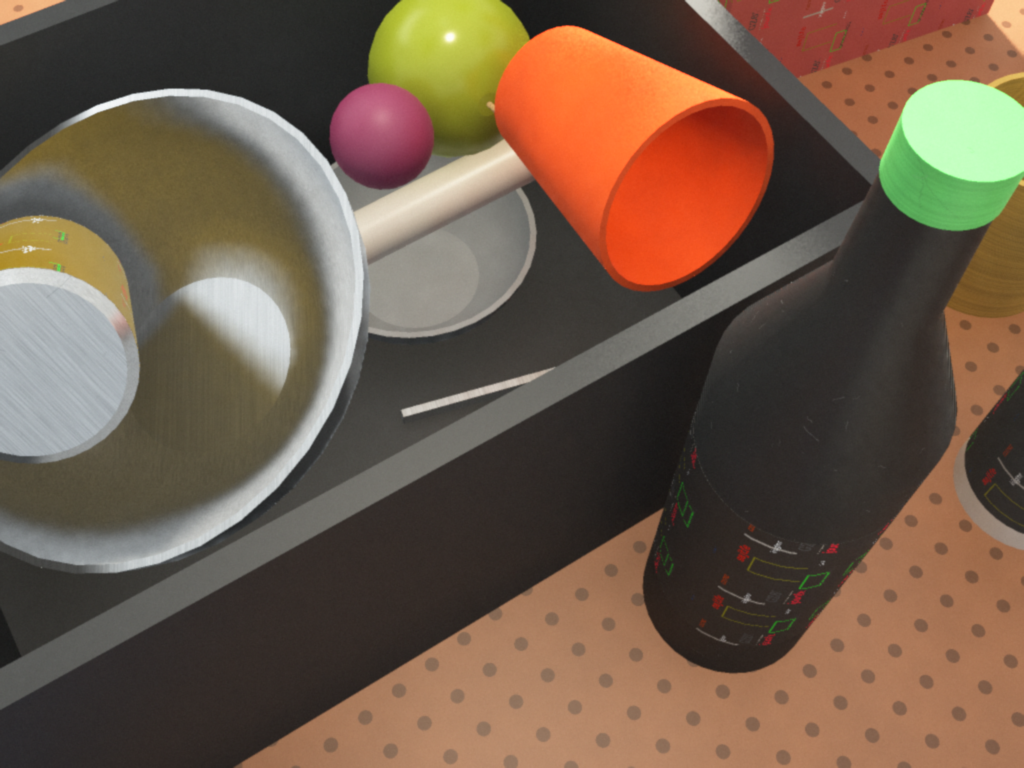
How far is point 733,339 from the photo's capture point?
0.345 metres

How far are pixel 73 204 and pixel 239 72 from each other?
9.9cm

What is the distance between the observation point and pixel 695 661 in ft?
1.605

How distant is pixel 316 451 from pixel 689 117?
0.660 feet

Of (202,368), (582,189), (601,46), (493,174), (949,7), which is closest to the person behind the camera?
(582,189)

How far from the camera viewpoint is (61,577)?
50.5 cm

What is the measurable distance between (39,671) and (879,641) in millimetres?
350

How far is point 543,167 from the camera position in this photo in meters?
0.434

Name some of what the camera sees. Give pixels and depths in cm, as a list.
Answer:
- bottle [831,396]: 31.0 cm
- cup [598,131]: 40.3 cm

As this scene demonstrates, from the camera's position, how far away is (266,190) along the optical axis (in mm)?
466

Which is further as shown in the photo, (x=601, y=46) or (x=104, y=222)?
(x=104, y=222)

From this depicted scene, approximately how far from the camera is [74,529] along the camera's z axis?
1.425 feet

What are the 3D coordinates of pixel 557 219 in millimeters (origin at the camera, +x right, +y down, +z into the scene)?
(25, -90, 611)

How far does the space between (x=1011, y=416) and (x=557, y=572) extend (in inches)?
8.22

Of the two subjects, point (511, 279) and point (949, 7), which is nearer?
point (511, 279)

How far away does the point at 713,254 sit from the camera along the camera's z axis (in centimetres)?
44.8

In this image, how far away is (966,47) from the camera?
2.251 feet

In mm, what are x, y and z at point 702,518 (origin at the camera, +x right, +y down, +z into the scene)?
(66, 47, 390)
